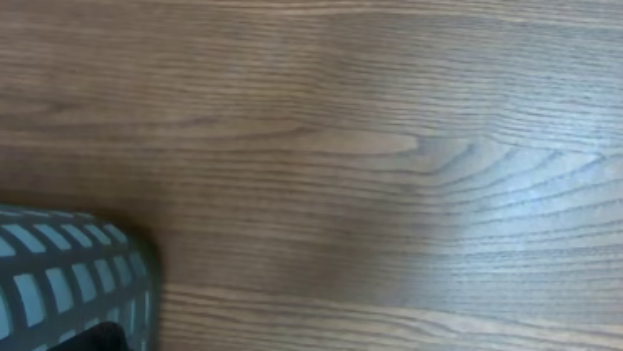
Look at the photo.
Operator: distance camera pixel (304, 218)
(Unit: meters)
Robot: Around 0.397 m.
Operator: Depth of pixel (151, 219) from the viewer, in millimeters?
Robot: Around 419 mm.
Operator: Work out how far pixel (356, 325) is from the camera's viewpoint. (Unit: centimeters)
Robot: Around 39.0 cm.
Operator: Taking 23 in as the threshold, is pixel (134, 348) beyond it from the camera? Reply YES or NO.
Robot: NO.
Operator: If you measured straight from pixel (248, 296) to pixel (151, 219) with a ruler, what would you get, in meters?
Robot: Around 0.090 m.
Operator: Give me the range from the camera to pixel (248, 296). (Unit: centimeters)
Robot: Around 40.5 cm.
